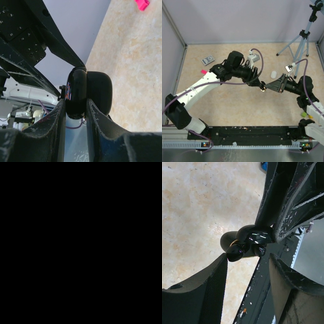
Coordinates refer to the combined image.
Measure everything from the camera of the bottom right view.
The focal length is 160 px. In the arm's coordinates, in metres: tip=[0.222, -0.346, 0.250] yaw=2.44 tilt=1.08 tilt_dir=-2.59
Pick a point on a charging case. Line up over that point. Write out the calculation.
Charging case: pixel (253, 239)
Going straight down, the gripper lands at: (242, 257)
Error right in the picture ~ 0.003 m
Error up in the picture ~ 0.017 m
Picture right, in the arm's axes = (cos(yaw), sin(yaw)) = (cos(2.44), sin(2.44)) = (-0.764, 0.645)
Picture up, in the arm's axes = (-sin(yaw), cos(yaw)) = (-0.645, -0.764)
Move = error right * picture right + error up * picture up = 0.003 * (-0.764, 0.645) + 0.017 * (-0.645, -0.764) = (-0.013, -0.011) m
New position = tip + move = (0.222, -0.346) + (-0.013, -0.011) = (0.209, -0.357) m
Distance to move = sqrt((-0.013)**2 + (-0.011)**2) = 0.017 m
Lined up already (within 0.02 m)? 0.017 < 0.02, so yes
